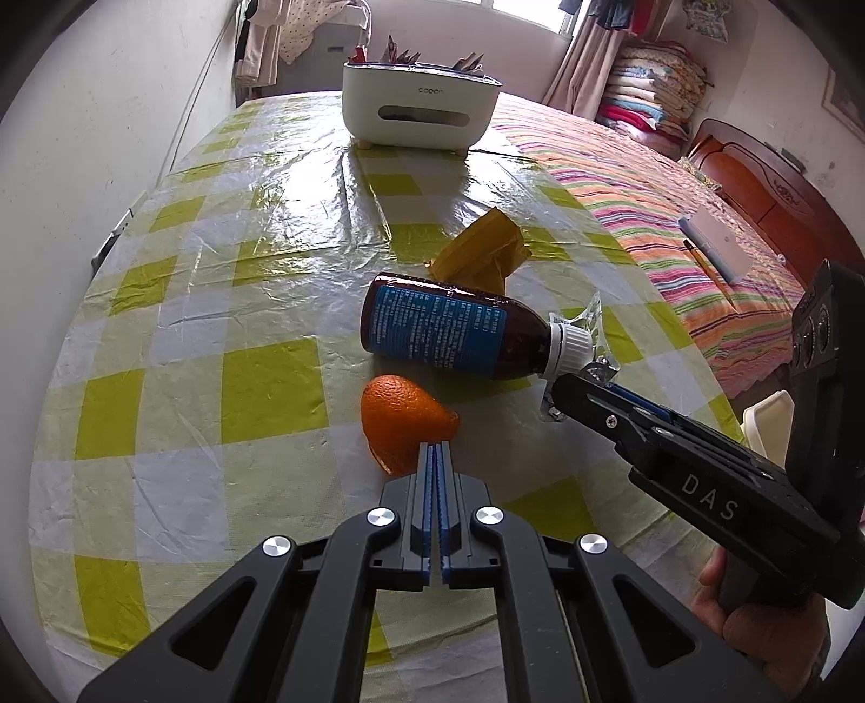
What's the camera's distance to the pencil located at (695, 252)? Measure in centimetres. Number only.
37.4
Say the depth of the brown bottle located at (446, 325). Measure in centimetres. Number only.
14.8
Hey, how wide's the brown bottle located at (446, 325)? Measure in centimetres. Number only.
4.0
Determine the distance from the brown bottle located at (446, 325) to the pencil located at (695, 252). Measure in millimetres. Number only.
489
